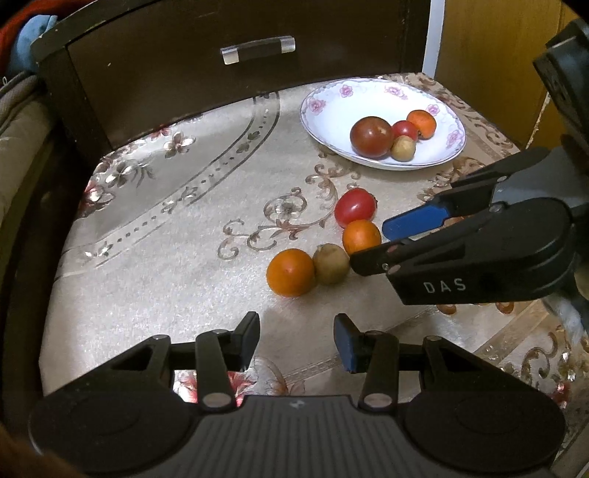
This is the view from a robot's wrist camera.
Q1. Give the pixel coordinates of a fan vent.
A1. I can't tell, because I don't see any fan vent.

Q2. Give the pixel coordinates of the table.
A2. <166, 257>

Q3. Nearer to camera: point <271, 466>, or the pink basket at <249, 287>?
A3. There isn't a pink basket in this view.

